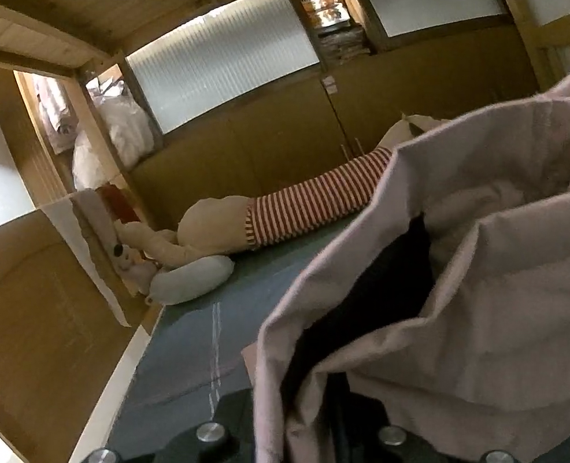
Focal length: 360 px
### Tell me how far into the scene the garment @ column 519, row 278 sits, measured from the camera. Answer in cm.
10.4

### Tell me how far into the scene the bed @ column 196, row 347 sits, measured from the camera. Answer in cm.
73.0

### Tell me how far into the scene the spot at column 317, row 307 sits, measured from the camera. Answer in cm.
8.7

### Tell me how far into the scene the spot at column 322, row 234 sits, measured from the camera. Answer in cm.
103.6

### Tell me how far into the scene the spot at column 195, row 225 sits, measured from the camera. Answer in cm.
109.2

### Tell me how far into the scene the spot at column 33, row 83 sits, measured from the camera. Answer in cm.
116.6

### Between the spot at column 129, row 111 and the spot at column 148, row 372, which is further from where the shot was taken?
spot at column 129, row 111

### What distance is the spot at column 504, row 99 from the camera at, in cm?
131.3

